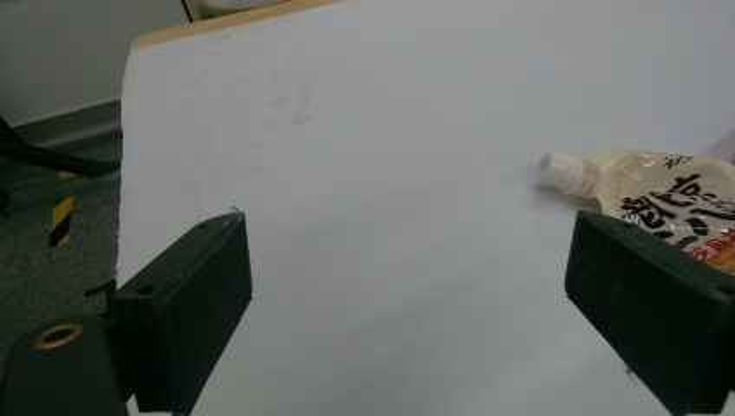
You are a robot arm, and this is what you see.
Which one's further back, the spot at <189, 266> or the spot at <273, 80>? The spot at <273, 80>
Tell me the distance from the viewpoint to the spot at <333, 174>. About 228 mm
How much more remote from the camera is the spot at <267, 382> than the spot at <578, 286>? About 61 mm
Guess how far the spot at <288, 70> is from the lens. About 310 mm
